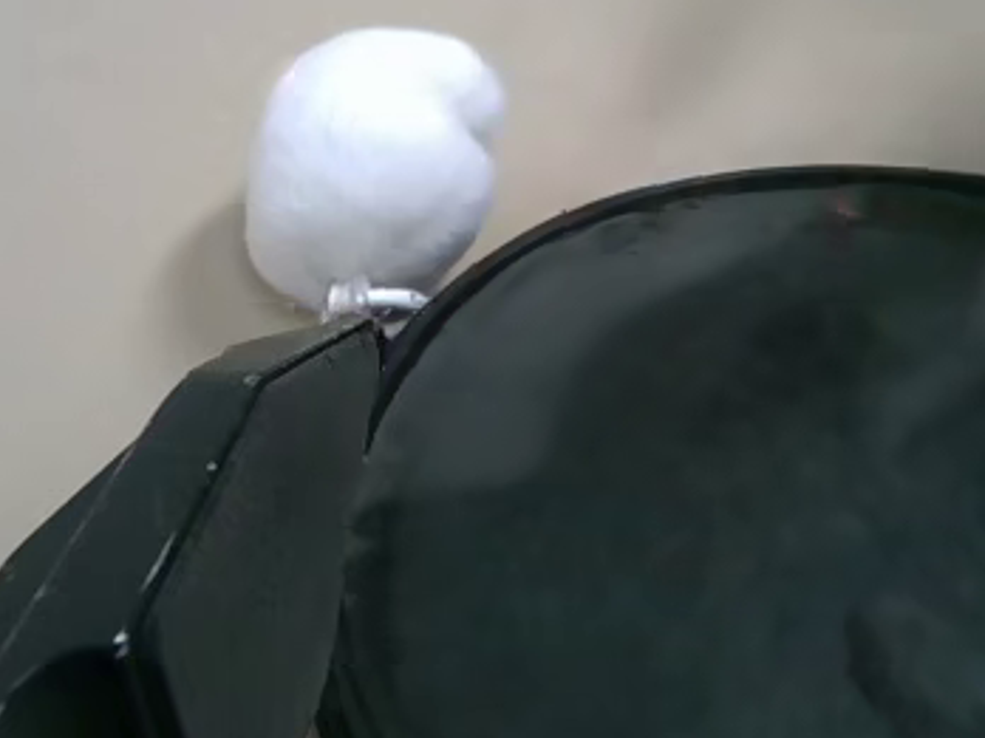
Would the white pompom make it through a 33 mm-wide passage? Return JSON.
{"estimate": false}
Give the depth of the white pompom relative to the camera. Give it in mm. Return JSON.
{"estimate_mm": 205}
